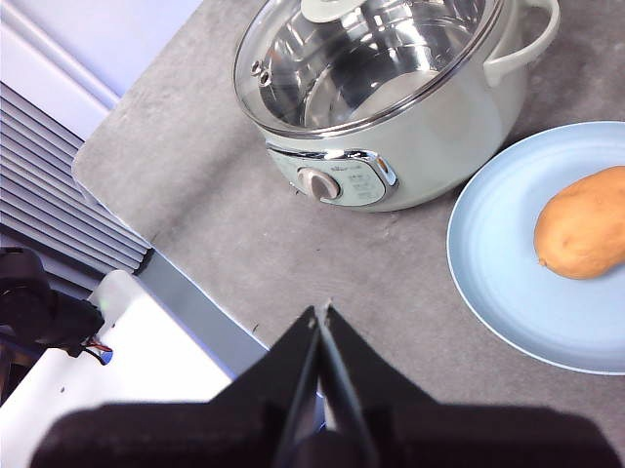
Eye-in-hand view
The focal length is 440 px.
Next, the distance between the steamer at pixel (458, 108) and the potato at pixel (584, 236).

The potato at pixel (584, 236) lies at a distance from the steamer at pixel (458, 108) of about 12.3 centimetres.

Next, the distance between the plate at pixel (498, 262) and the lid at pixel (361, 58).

The lid at pixel (361, 58) lies at a distance from the plate at pixel (498, 262) of about 25.8 centimetres.

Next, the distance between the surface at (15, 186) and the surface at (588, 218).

The surface at (588, 218) lies at a distance from the surface at (15, 186) of about 150.4 centimetres.

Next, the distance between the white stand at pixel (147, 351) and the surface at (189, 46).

The surface at (189, 46) lies at a distance from the white stand at pixel (147, 351) of about 53.7 centimetres.

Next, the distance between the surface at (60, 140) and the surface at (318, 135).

The surface at (318, 135) lies at a distance from the surface at (60, 140) of about 129.7 centimetres.

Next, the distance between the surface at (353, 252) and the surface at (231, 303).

The surface at (231, 303) lies at a distance from the surface at (353, 252) of about 14.3 centimetres.

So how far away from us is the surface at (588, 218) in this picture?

Judging by eye, the surface at (588, 218) is 29.1 centimetres from the camera.

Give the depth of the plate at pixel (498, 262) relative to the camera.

The camera's distance to the plate at pixel (498, 262) comes out to 35.8 centimetres.

